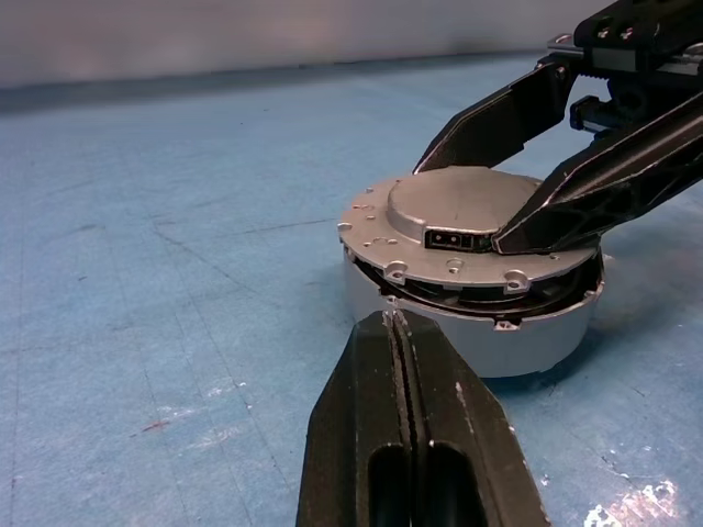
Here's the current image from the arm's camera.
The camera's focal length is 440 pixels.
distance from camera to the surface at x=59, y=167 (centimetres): 28
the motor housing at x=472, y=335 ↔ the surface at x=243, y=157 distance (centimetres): 22
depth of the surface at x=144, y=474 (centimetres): 12
